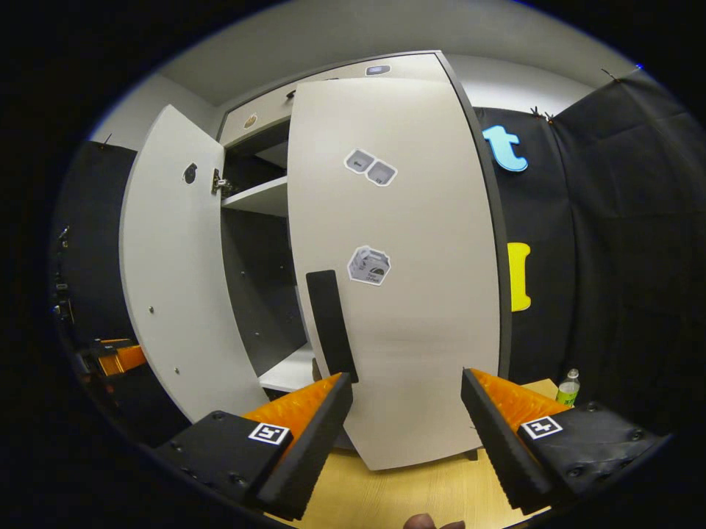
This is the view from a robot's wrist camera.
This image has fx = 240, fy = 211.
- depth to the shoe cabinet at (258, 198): 45.7cm
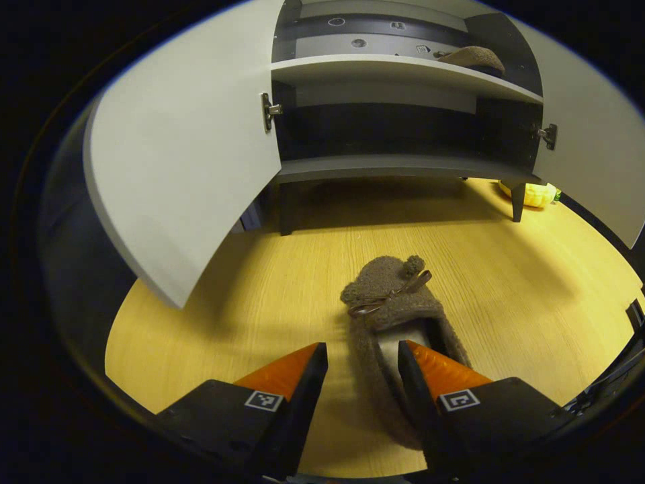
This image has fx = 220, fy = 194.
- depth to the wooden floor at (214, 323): 24.3cm
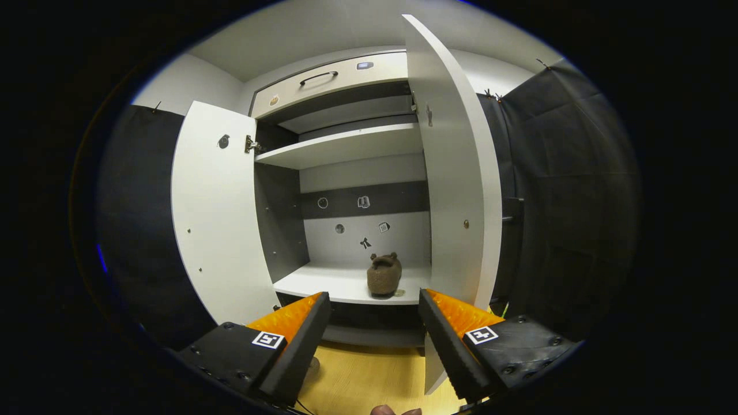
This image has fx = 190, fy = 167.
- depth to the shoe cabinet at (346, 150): 51.1cm
